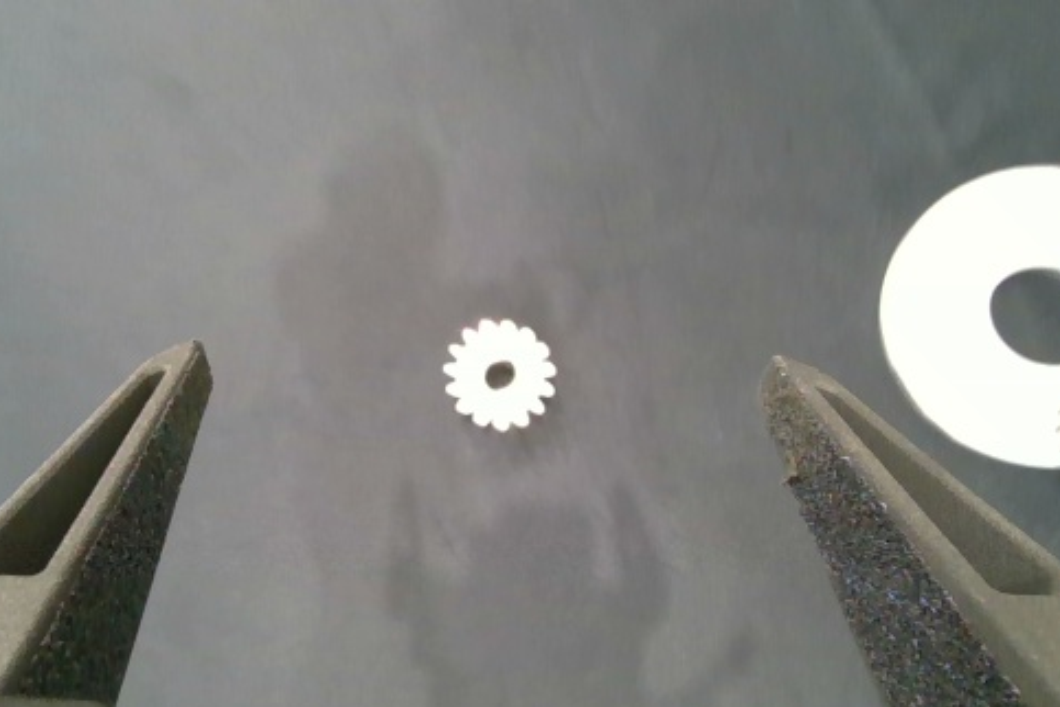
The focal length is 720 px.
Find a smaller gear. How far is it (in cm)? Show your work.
Position in the image: (501, 369)
Edge pixels: (476, 421), (523, 327)
Apparent span = √((523 - 476)² + (421 - 327)²) = 105 px
True span ≈ 4.9 cm
Distance = focal length · true span / apparent span = 720 · 4.9 / 105 = 33.6 cm
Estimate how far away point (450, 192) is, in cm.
38.2
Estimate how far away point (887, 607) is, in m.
0.09
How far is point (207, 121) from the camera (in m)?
0.41
